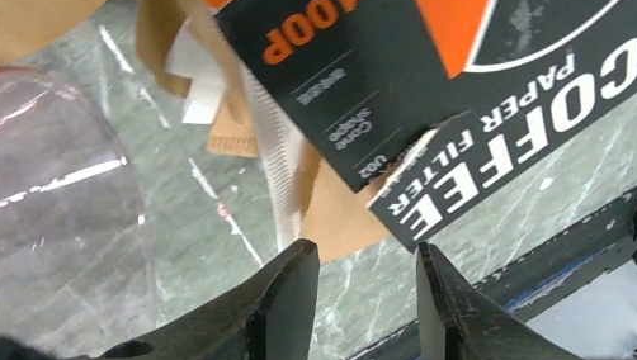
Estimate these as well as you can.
Between the orange coffee filter box at <462, 6> and point <631, 51>, the distance is 88 millimetres.
From the viewpoint of this photo, point <31, 99> is 170 millimetres away.
The orange coffee filter box at <462, 6> is at a depth of 137 millimetres.
